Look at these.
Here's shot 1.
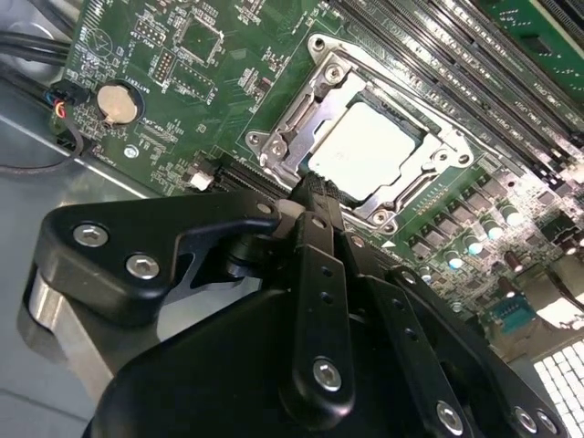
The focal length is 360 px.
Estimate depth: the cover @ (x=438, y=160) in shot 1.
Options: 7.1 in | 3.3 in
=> 7.1 in
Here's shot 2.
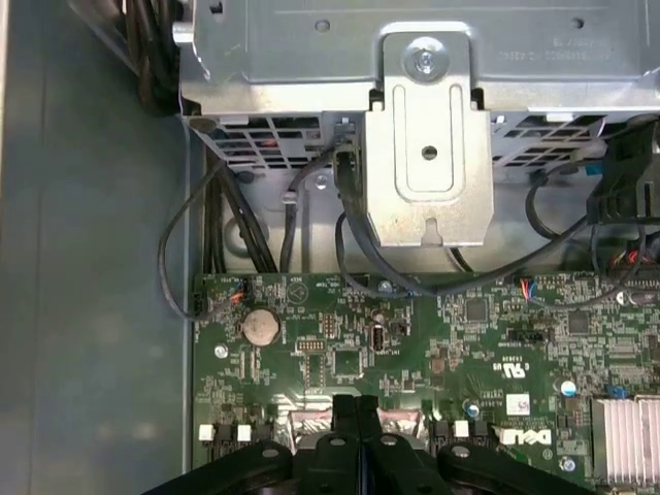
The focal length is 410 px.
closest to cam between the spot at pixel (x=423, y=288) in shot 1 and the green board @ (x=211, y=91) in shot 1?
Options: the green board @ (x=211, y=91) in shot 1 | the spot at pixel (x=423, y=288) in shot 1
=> the spot at pixel (x=423, y=288) in shot 1
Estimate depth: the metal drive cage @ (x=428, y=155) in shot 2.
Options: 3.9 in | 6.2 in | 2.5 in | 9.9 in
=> 6.2 in
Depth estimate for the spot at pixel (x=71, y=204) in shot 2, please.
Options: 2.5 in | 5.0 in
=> 5.0 in
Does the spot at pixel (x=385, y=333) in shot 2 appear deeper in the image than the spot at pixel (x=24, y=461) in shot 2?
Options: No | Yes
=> Yes
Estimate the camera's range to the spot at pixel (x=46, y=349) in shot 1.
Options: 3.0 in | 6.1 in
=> 3.0 in
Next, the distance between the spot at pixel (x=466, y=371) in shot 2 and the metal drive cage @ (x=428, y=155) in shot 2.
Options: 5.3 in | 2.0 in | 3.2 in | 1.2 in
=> 5.3 in
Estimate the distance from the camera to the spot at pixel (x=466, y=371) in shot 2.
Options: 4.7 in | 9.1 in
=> 9.1 in
